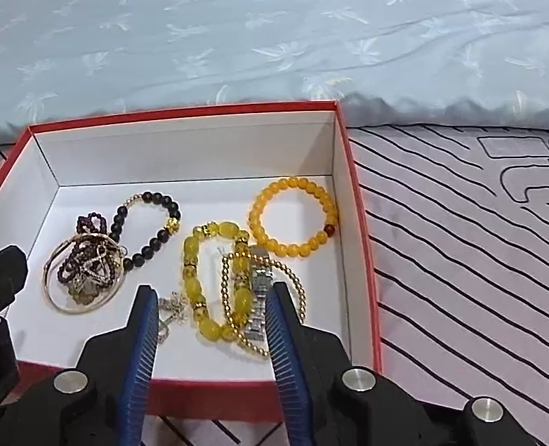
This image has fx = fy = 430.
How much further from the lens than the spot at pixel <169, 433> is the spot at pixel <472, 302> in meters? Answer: 0.040 m
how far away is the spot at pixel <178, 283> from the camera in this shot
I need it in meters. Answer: 0.268 m
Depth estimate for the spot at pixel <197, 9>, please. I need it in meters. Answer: 0.458 m
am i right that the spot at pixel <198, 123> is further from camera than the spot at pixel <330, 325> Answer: yes
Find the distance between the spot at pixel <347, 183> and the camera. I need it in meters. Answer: 0.245 m
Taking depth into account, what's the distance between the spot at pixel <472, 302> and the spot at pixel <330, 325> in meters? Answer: 0.090 m
